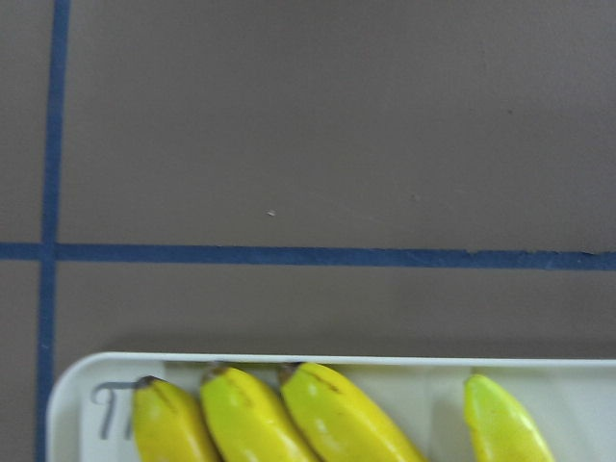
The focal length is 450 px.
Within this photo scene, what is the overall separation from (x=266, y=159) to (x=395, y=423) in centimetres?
15.7

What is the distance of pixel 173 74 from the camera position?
259mm

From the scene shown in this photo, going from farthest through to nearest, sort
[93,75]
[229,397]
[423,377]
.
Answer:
[93,75]
[423,377]
[229,397]

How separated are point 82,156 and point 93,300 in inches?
3.26

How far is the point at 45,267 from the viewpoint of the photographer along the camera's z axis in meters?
0.25

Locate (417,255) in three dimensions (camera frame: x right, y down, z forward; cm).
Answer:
(5.8, 1.2, 24.1)

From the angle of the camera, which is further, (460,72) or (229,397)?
(460,72)

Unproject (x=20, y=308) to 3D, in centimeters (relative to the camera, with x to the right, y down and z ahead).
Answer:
(-16.2, 4.2, 25.1)

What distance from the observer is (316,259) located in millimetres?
244

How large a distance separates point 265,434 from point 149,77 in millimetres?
204

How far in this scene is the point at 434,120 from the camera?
247mm

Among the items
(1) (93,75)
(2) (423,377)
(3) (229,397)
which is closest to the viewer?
(3) (229,397)

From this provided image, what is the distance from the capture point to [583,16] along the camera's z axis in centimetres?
24.7

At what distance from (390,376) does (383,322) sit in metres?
0.03

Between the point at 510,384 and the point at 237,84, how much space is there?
0.22 meters

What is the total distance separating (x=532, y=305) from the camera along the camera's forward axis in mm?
235

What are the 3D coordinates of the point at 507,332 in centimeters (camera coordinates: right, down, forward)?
(10.4, 5.2, 23.4)

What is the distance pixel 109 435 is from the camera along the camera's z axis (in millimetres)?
239

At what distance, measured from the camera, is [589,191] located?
238 mm

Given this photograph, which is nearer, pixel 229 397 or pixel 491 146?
pixel 229 397

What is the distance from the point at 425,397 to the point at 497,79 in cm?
17.6

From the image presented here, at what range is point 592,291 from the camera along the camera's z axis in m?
0.23

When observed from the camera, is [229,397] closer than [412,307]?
Yes
